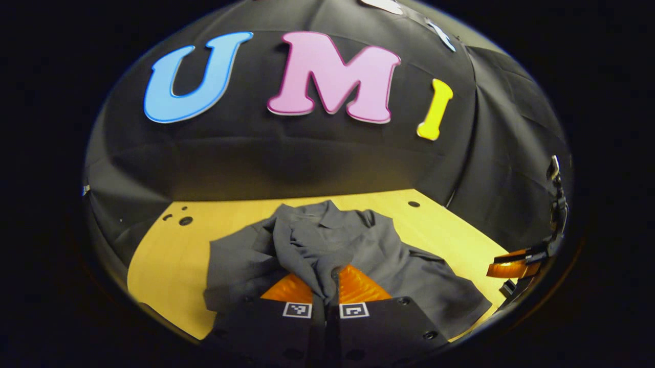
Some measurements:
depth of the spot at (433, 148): 55.1 cm
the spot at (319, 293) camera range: 8.7 cm
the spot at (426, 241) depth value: 38.2 cm
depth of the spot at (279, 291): 8.8 cm
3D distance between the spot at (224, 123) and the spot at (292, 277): 41.8 cm
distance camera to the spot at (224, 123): 32.9 cm
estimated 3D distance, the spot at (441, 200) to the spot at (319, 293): 75.8 cm
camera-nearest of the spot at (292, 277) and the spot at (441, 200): The spot at (292, 277)
